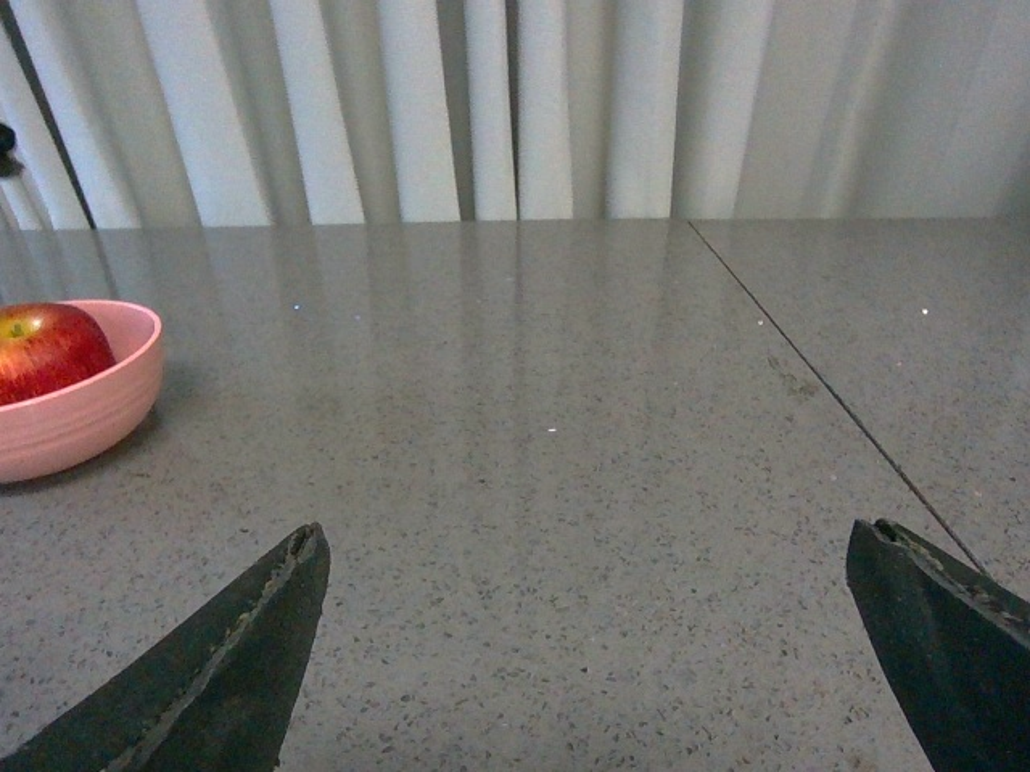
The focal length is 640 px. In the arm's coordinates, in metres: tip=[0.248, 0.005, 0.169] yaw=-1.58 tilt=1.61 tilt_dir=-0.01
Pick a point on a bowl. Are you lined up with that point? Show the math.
Bowl: at (52, 433)
Going straight down, the gripper lands: below the picture
Gap right in the picture ≈ -0.225 m
Gap up in the picture ≈ 0.170 m
Picture right, in the arm's axes = (cos(yaw), sin(yaw)) = (cos(-1.58), sin(-1.58)) = (-0.009, -1.000)
Picture up, in the arm's axes = (-sin(yaw), cos(yaw)) = (1.000, -0.009)
Move = gap right × picture right + gap up × picture up = -0.225 × (-0.009, -1.000) + 0.170 × (1.000, -0.009) = (0.172, 0.223) m
New position = tip + move = (0.248, 0.005) + (0.172, 0.223) = (0.420, 0.228) m
Distance to move = √(0.172² + 0.223²) = 0.282 m
Lined up (within 0.02 m)? 0.282 ≥ 0.02, so no
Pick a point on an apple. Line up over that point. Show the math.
Apple: at (55, 344)
Going straight down, the gripper lands: below the picture
Gap right in the picture ≈ -0.251 m
Gap up in the picture ≈ 0.225 m
Picture right, in the arm's axes = (cos(yaw), sin(yaw)) = (cos(-1.58), sin(-1.58)) = (-0.009, -1.000)
Picture up, in the arm's axes = (-sin(yaw), cos(yaw)) = (1.000, -0.009)
Move = gap right × picture right + gap up × picture up = -0.251 × (-0.009, -1.000) + 0.225 × (1.000, -0.009) = (0.227, 0.249) m
New position = tip + move = (0.248, 0.005) + (0.227, 0.249) = (0.475, 0.254) m
Distance to move = √(0.227² + 0.249²) = 0.337 m
Lined up before moving (within 0.02 m)? 0.337 ≥ 0.02, so no
